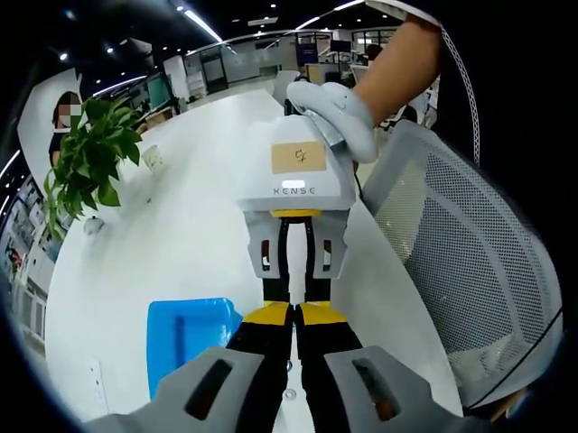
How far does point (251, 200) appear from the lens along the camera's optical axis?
90 mm

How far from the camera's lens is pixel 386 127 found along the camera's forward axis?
1.865 meters

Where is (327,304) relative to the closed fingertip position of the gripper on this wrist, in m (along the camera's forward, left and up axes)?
(0.040, -0.028, -0.019)

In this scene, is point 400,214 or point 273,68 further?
point 273,68

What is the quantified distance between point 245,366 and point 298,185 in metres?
0.077

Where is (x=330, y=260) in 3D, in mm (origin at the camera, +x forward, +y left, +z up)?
(153, -32, -35)

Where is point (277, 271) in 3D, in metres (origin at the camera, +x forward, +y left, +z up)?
(0.157, 0.013, -0.045)

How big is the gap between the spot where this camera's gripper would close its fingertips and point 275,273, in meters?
0.047

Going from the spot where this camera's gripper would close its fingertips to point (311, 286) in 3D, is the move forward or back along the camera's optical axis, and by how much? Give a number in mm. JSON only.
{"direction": "forward", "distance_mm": 40}

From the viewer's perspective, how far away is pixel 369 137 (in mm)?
87

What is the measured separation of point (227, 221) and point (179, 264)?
0.116 metres

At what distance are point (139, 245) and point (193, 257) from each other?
16.6 cm

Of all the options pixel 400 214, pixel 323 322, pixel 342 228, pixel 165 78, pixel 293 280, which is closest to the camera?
pixel 323 322

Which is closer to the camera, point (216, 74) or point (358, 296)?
point (358, 296)

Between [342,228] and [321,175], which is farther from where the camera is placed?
[342,228]

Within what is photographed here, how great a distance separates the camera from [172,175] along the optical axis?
0.474 m

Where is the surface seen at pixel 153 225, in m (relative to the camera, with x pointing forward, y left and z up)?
(0.342, 0.310, -0.017)

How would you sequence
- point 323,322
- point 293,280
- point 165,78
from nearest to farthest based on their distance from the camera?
1. point 323,322
2. point 293,280
3. point 165,78

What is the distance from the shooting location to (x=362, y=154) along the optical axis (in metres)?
0.092

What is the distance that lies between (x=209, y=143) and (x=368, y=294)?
0.638 m

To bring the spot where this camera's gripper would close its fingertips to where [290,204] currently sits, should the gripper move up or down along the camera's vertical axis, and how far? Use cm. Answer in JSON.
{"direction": "up", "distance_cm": 6.5}

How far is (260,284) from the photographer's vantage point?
0.797 ft

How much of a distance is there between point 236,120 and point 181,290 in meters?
0.713

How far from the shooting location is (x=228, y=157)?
0.484 metres

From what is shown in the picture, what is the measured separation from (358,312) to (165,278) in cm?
29.8

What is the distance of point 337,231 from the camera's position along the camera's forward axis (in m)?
0.150

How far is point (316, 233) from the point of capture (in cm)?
15.2
